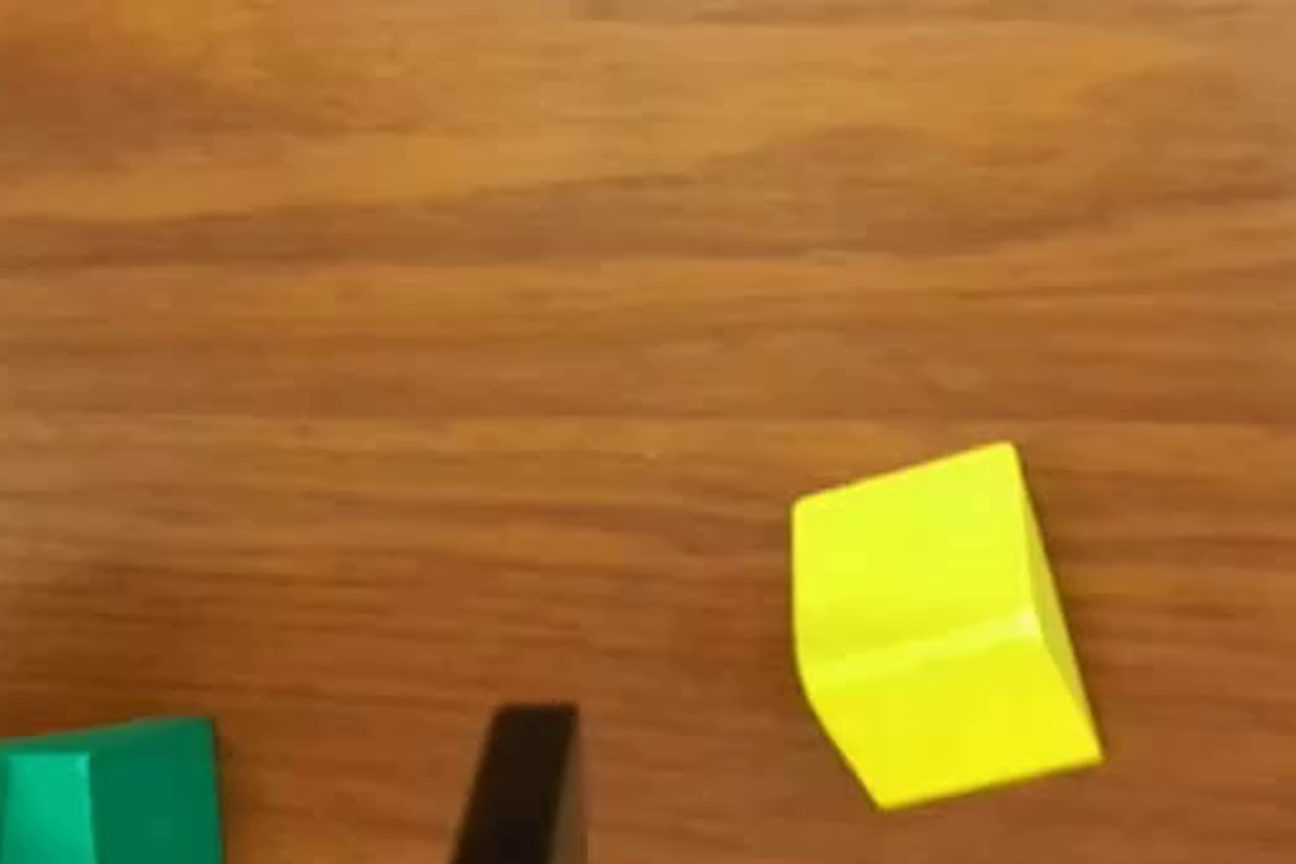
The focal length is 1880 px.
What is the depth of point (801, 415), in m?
0.248
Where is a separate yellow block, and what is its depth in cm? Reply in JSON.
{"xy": [941, 630], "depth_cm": 21.2}
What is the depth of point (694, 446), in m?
0.253
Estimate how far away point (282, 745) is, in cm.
27.5
